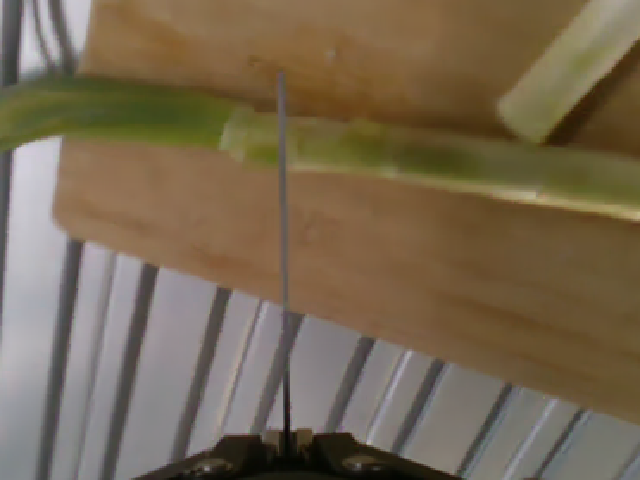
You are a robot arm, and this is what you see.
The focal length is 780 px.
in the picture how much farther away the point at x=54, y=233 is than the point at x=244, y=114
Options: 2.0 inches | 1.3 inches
2.0 inches
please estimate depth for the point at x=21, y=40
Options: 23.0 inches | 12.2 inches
12.2 inches
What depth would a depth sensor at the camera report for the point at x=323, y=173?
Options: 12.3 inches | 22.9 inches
12.3 inches
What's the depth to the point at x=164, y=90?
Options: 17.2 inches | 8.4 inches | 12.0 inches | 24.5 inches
12.0 inches
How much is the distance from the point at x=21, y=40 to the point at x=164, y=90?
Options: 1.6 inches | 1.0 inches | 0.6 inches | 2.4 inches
2.4 inches
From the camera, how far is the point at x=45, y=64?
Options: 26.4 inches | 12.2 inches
12.2 inches
